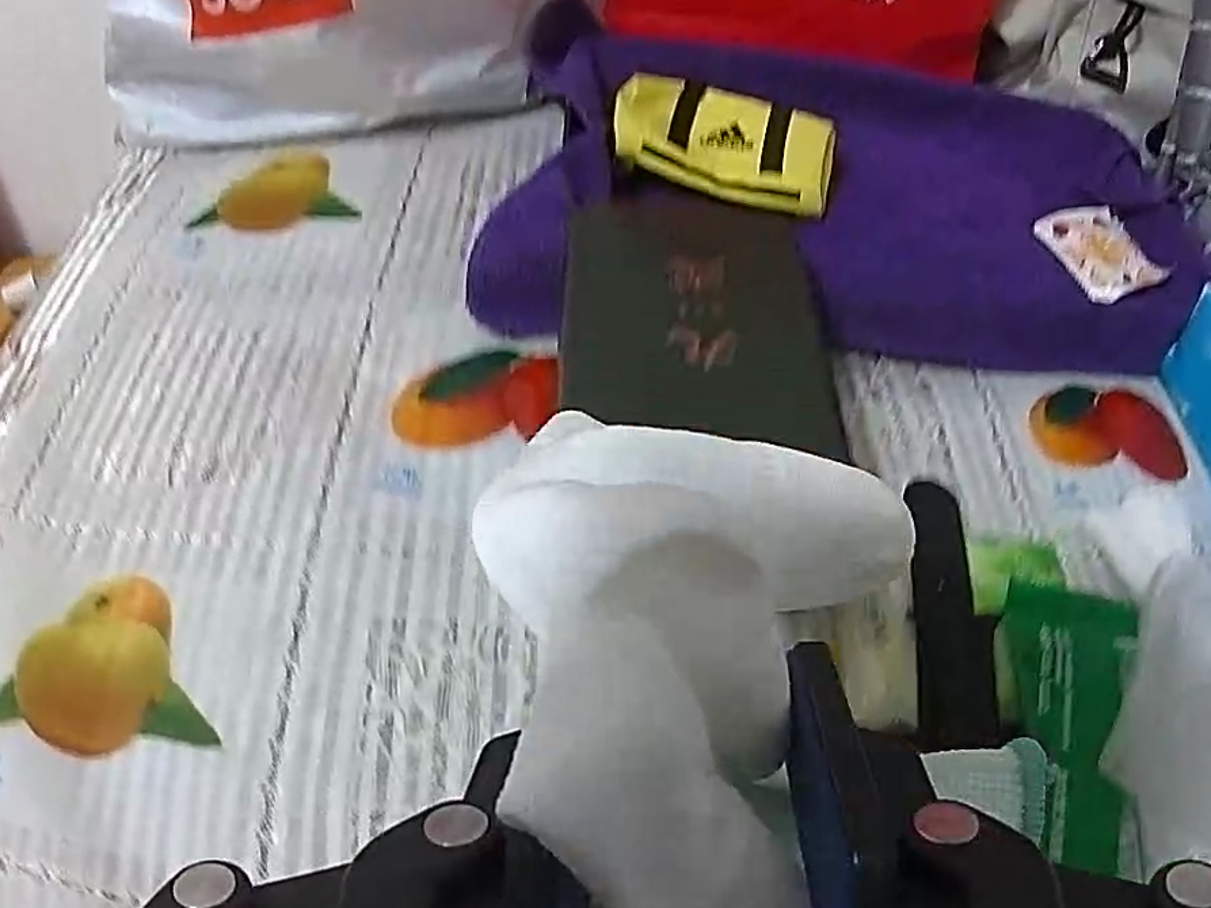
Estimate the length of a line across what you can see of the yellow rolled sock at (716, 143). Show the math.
Physical span ≈ 10.6 cm
Edges: (611, 117), (831, 173)
Span in the image = sqrt((831 - 611)^2 + (173 - 117)^2) = 227 px
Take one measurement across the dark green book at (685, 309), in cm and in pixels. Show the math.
Physical span ≈ 7.8 cm
Edges: (565, 289), (823, 332)
Span in the image = sqrt((823 - 565)^2 + (332 - 289)^2) = 262 px
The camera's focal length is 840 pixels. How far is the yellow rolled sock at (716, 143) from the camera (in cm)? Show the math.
Distance = focal length * physical span / span in the image = 840 * 10.6 / 227 = 39.2 cm
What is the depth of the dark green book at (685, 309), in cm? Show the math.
Distance = focal length * physical span / span in the image = 840 * 7.8 / 262 = 25.0 cm
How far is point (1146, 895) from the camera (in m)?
0.07
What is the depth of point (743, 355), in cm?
23.4
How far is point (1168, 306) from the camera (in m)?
0.33
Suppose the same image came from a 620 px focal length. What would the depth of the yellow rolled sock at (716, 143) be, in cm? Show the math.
Distance = focal length * physical span / span in the image = 620 * 10.6 / 227 = 29.0 cm
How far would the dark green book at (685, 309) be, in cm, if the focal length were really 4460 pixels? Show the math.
Distance = focal length * physical span / span in the image = 4460 * 7.8 / 262 = 132.8 cm
